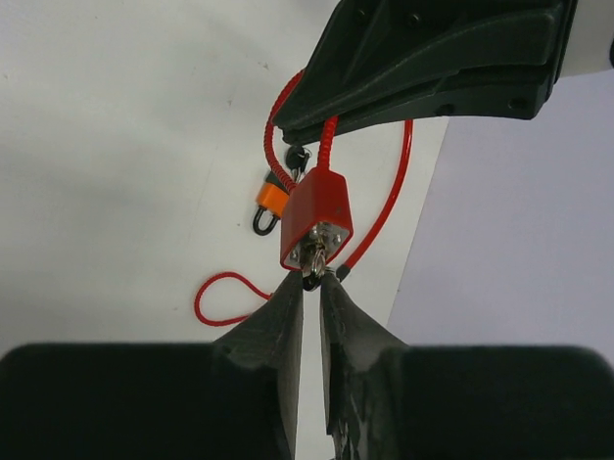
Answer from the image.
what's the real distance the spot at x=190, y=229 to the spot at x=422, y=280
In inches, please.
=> From the spot at x=190, y=229 to the spot at x=422, y=280 it is 18.2in.
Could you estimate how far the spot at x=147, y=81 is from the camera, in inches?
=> The spot at x=147, y=81 has a depth from the camera of 12.9in.
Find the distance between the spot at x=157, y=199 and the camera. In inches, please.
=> The spot at x=157, y=199 has a depth from the camera of 14.0in.
